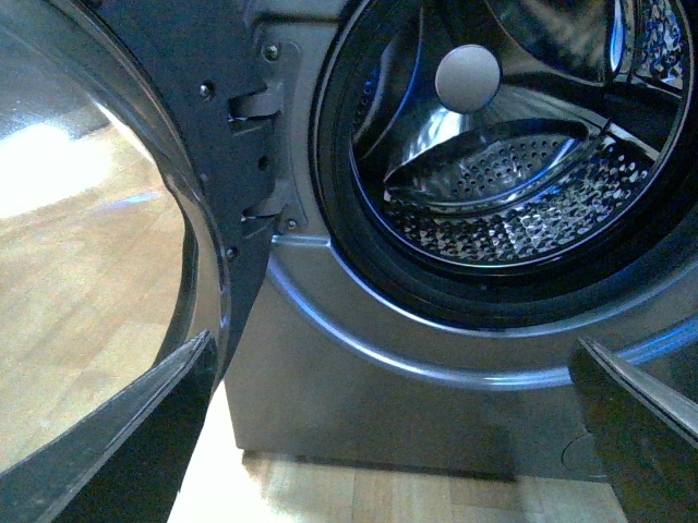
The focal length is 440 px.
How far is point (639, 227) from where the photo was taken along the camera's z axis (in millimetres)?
445

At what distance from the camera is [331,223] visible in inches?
16.08

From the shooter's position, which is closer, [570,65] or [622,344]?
[622,344]

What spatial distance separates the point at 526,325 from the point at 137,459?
455 mm

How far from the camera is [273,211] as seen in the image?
1.228 feet

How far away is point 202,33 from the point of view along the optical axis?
24.2 centimetres

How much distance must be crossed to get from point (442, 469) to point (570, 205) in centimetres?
45.3

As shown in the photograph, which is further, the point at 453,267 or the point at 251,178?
the point at 453,267

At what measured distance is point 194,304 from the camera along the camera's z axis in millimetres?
278

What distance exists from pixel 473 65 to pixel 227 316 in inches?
24.94

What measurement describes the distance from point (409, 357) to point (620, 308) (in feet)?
0.718

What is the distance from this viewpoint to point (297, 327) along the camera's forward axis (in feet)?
1.535

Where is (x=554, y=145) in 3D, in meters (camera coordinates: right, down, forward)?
(0.371, -0.221, 0.780)

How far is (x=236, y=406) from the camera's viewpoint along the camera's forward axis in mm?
554

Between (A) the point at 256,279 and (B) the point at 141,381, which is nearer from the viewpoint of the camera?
(B) the point at 141,381

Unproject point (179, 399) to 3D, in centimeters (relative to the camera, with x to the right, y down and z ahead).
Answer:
(-3.2, 2.5, 8.1)

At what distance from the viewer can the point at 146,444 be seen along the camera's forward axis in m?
0.072
